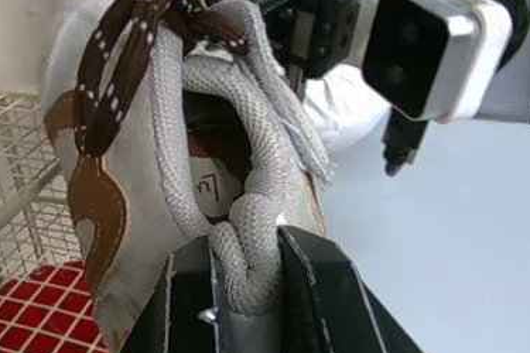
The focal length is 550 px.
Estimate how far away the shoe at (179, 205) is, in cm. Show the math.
Real size ≈ 5.6 cm
Opposite edges: (77, 232), (330, 166)
Size in the image = sqrt((330 - 77)^2 + (232 - 166)^2) = 261 px
Depth = focal length * real size / size in the image = 550 * 5.6 / 261 = 11.8 cm
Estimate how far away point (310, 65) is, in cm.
22.5
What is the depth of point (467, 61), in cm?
19.7
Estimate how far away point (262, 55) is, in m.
0.117
